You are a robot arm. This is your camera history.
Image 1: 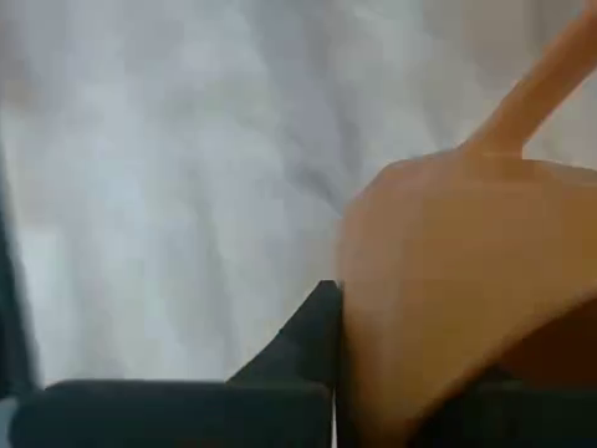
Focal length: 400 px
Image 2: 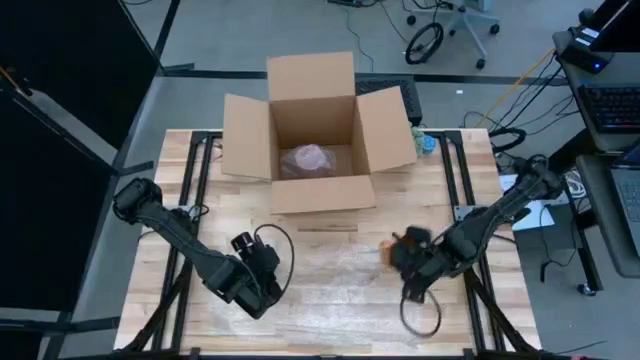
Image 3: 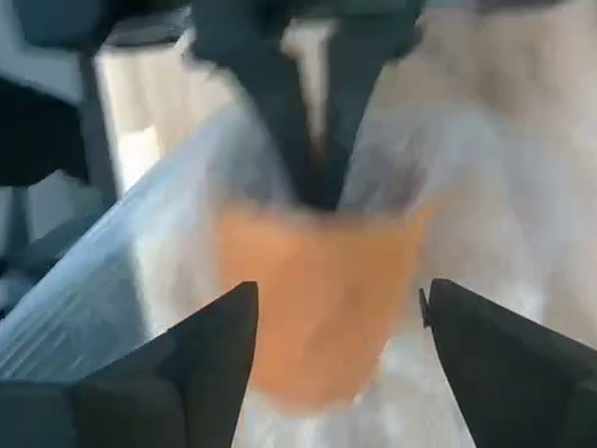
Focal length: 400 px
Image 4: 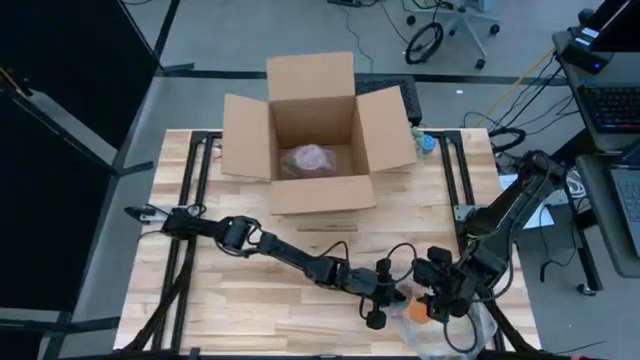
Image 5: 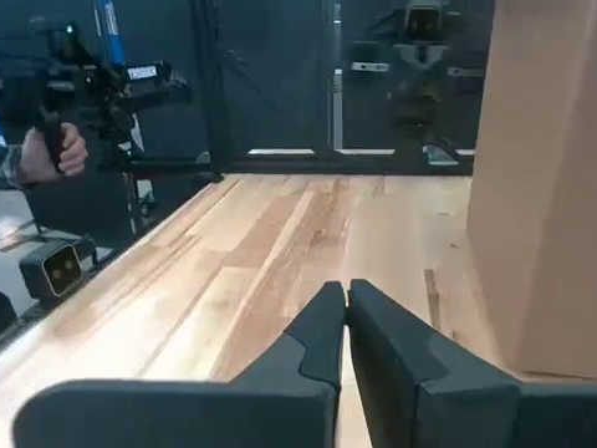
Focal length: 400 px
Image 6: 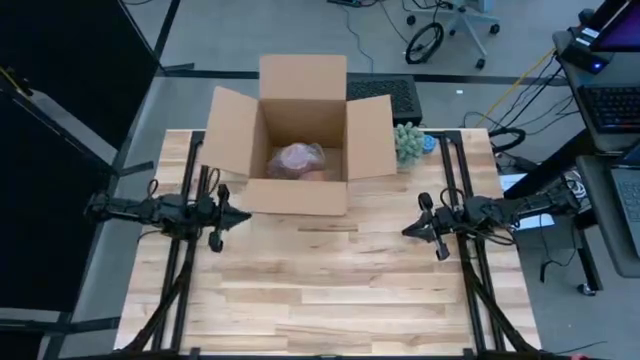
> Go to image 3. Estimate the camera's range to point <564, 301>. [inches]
7.8 inches.
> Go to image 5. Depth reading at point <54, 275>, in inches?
15.8 inches.
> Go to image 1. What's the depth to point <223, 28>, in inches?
10.5 inches.
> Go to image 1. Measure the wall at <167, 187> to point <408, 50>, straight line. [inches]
7.0 inches.
